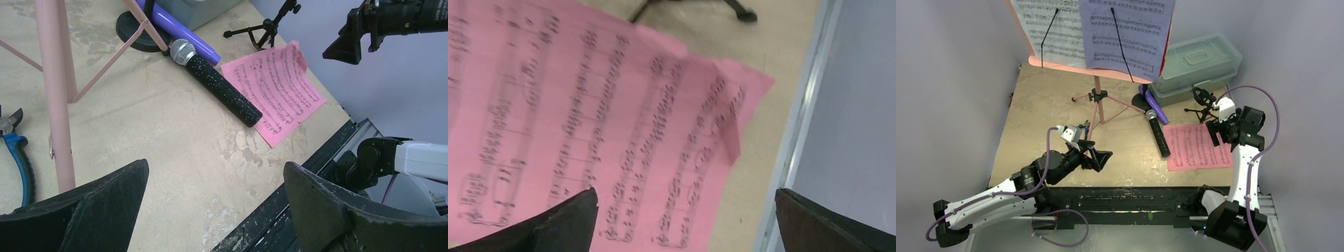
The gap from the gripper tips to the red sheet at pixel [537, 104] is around 17.3 centimetres.
